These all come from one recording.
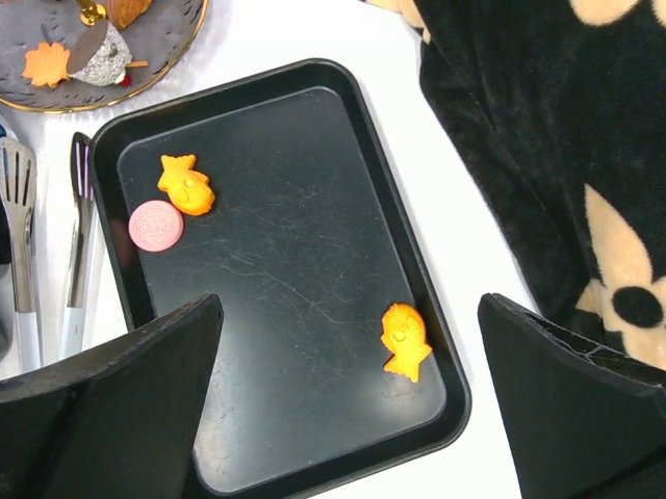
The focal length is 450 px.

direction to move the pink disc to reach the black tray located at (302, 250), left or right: right
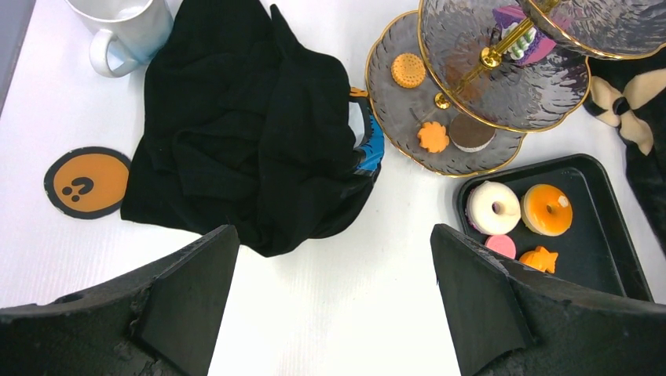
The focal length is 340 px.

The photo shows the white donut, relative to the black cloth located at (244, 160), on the right.
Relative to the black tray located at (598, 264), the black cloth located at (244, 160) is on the left in the image.
